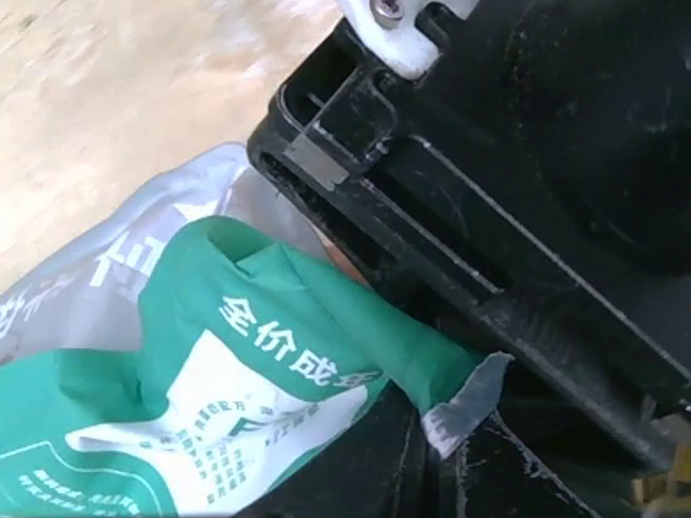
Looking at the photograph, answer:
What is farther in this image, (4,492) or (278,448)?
(4,492)

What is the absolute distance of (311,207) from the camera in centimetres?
13.3

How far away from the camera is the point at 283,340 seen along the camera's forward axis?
0.14 metres

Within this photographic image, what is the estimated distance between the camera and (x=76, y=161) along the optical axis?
36.0 centimetres

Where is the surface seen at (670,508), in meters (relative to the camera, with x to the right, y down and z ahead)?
(0.068, 0.052, 0.149)

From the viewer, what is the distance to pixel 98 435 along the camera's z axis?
6.60 inches

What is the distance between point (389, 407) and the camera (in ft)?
0.37

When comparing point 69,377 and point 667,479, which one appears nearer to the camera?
point 667,479

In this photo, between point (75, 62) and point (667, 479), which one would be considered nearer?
point (667, 479)

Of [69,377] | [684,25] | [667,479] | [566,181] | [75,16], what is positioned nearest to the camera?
[684,25]

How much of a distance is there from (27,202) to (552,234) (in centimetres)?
30.1

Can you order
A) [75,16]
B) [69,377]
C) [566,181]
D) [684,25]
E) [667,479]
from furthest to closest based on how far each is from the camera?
1. [75,16]
2. [69,377]
3. [667,479]
4. [566,181]
5. [684,25]

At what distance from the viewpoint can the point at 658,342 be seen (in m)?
0.11

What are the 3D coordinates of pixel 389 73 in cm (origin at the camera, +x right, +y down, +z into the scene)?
(0.7, -2.7, 11.1)

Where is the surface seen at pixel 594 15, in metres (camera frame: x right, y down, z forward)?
(0.034, -0.034, 0.100)

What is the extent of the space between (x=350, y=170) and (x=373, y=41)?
19 millimetres

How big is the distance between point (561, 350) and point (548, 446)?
0.113ft

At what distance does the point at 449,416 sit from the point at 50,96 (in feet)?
0.98

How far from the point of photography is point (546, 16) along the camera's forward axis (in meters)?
0.11

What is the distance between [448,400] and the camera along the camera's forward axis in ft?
0.37

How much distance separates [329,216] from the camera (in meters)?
0.13

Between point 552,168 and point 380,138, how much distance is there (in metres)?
0.03

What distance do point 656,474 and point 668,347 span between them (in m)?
0.04
